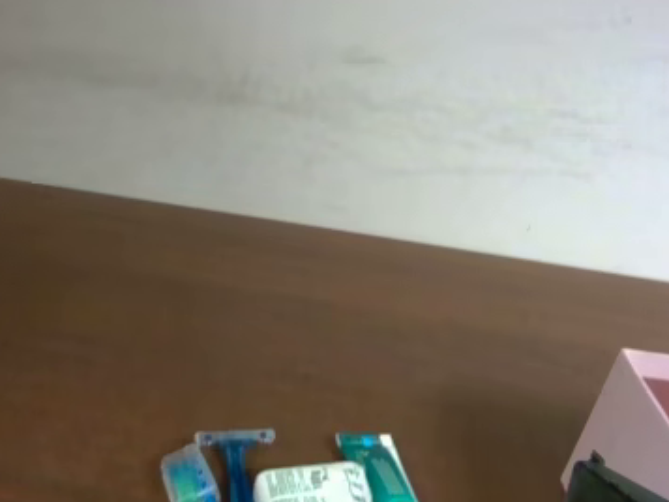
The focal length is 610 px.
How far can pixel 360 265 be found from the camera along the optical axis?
0.579 metres

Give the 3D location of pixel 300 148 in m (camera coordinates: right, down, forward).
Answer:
(-0.035, -0.101, 0.615)

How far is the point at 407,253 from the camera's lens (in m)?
0.613

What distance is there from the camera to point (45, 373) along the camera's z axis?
1.236ft

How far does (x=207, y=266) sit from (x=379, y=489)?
0.283 meters

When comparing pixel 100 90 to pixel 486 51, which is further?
pixel 100 90

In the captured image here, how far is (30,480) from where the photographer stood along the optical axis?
299 mm

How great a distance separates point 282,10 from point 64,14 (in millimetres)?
216

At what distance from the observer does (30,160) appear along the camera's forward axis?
0.648 m

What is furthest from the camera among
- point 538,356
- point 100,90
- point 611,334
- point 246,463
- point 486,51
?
point 100,90

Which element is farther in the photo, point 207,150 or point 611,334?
point 207,150

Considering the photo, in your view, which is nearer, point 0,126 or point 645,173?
point 645,173

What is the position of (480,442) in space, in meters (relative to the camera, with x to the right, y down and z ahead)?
(0.089, 0.118, 0.379)

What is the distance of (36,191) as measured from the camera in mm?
639

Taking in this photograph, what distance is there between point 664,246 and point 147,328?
0.495 metres

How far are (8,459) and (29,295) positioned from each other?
0.178 m

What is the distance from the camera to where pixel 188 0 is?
0.567 meters

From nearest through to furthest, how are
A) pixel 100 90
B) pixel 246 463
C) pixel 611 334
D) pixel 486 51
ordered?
pixel 246 463 → pixel 611 334 → pixel 486 51 → pixel 100 90

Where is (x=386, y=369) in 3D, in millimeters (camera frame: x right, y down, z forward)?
(36, 85, 435)

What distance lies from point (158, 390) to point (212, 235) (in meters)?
0.243

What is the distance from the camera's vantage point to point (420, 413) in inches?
15.62

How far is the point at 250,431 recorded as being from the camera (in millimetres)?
342

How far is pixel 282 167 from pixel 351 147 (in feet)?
0.240
